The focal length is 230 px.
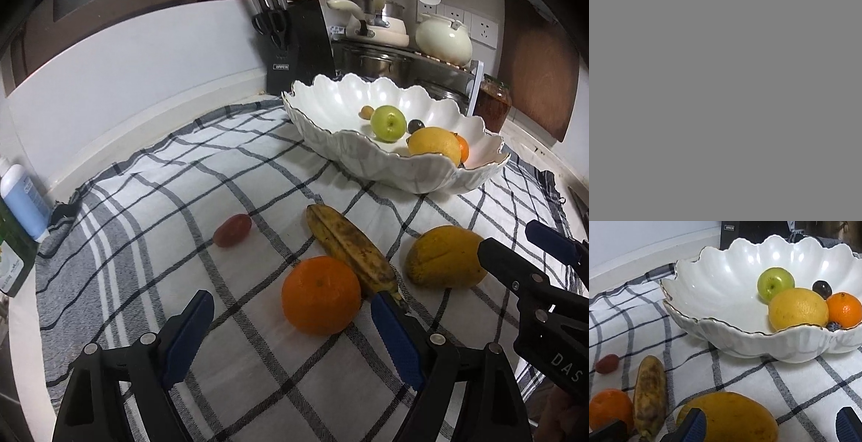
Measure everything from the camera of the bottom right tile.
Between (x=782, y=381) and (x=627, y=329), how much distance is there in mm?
238

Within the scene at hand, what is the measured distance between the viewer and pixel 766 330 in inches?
9.82

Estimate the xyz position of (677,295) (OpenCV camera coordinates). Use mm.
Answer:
(-58, -42, 261)

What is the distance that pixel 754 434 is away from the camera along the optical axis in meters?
0.127

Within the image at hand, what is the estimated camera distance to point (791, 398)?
181 mm

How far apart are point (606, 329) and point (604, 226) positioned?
0.270m

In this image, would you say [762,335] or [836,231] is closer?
[762,335]

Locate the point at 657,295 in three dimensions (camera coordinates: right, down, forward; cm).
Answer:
(-12.2, -6.4, 38.9)

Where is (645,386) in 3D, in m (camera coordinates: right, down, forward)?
(-0.071, 0.046, 0.184)

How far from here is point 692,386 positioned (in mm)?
207

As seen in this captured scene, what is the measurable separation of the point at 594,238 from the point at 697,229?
0.259m

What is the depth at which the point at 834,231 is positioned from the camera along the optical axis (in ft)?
1.534

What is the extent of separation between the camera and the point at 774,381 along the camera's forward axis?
19.9 cm

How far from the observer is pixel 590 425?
0.524 ft

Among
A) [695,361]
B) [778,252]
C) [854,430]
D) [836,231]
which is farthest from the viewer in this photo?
[836,231]

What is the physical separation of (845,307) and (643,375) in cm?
21.1

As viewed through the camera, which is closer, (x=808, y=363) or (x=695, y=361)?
(x=808, y=363)

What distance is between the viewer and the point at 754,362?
0.223 metres

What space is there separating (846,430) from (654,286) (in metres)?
0.412

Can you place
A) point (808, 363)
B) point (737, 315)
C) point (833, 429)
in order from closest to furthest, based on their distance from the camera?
point (833, 429) → point (808, 363) → point (737, 315)

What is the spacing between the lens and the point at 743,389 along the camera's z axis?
0.647 feet

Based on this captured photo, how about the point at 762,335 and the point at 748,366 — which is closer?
the point at 762,335

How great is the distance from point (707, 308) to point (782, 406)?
0.166m
